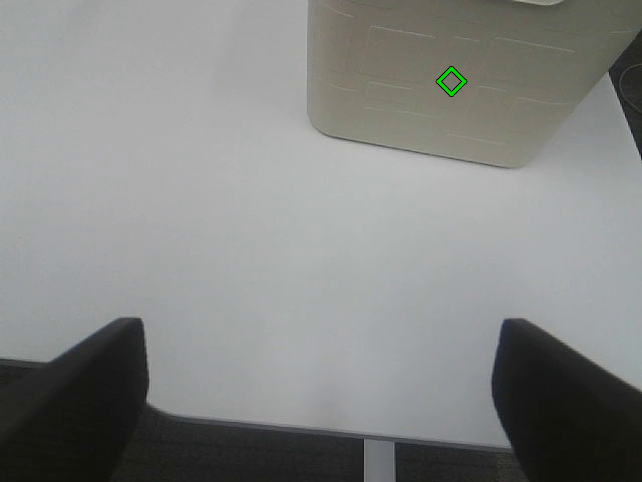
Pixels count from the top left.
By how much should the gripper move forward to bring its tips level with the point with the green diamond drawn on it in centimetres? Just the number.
27.0
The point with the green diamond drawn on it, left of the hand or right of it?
right
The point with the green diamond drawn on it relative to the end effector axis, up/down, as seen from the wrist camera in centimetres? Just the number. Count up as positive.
3.9
